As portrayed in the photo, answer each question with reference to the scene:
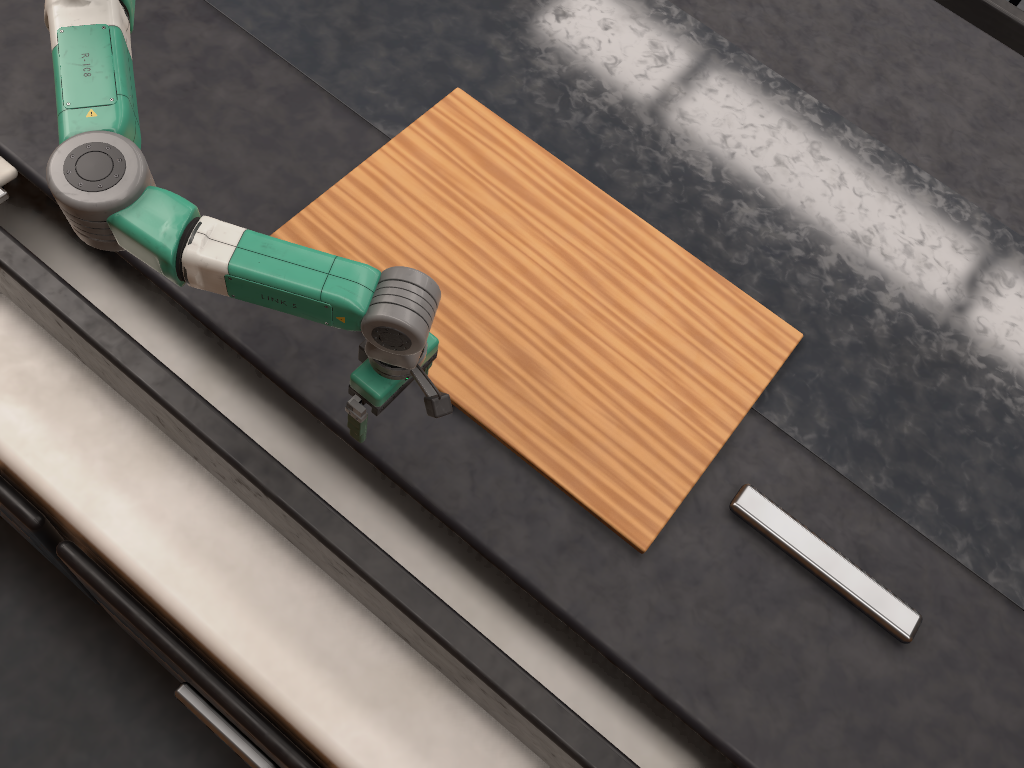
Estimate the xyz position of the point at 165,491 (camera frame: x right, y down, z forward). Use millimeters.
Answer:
(-539, 167, 1427)

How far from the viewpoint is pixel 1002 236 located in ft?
5.728

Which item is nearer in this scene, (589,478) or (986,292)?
(589,478)

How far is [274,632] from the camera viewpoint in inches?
53.46

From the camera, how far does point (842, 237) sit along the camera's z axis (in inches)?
65.91

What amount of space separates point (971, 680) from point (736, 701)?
0.364 meters

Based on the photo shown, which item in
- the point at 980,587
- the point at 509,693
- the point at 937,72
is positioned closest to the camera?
the point at 509,693

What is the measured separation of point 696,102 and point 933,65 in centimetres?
58.8

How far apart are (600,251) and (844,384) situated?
462 mm

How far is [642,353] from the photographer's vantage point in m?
1.469

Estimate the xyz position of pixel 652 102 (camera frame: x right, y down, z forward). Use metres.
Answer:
(0.268, -0.538, 1.752)

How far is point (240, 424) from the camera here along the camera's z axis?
59.04 inches

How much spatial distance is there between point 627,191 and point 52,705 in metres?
1.551

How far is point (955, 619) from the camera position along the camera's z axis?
1364 mm

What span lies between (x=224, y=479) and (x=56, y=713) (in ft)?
2.842

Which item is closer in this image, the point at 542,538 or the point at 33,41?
the point at 542,538

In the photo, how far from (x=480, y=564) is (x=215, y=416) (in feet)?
1.534

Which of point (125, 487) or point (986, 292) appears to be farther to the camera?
point (986, 292)

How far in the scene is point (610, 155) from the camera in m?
1.670

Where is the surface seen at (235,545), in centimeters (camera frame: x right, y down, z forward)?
(-42.4, 24.8, 140.7)

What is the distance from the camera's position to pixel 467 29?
1758mm

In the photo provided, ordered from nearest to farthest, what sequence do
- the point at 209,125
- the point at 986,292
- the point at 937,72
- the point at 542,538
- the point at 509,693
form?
the point at 509,693 < the point at 542,538 < the point at 209,125 < the point at 986,292 < the point at 937,72

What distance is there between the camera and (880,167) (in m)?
1.776
